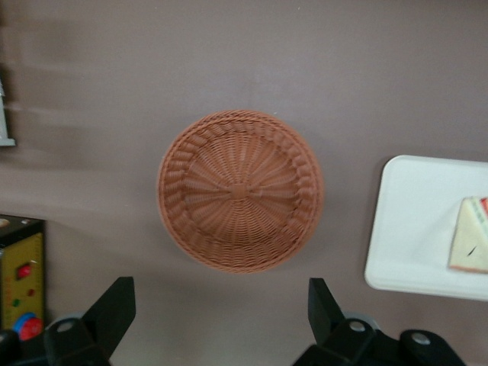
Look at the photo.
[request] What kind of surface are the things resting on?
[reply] A plain, smooth greyish-brown surface
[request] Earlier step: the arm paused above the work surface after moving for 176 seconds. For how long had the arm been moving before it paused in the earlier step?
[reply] 176 seconds
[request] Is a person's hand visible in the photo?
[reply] No, there isn't one.
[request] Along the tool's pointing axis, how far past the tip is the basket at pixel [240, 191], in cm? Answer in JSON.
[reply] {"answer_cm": 39.8}
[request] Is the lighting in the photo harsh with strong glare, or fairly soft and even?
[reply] The lighting is fairly soft and even, with only faint shadows.
